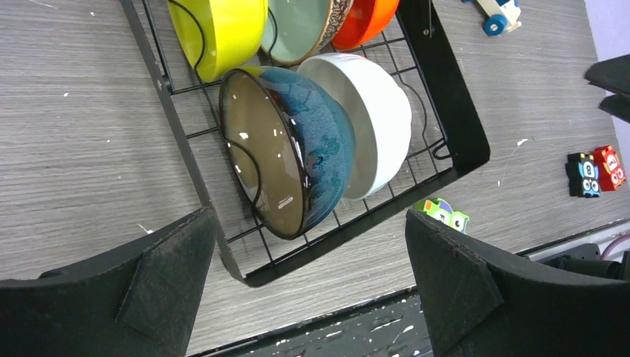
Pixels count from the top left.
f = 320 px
[request] After giving the photo a quarter turn to the right, is the gripper above or below the green toy?
[A] below [B] above
[reply] B
[request] If a pan meant to centre the dish rack at (449, 152) went the wrong way, which edge of the view would the dish rack at (449, 152) drift toward, left or right?
[A] right [B] left
[reply] A
[request] Where, left or right, would the green toy be in a top-bottom flipped copy of the picture?
[A] right [B] left
[reply] A
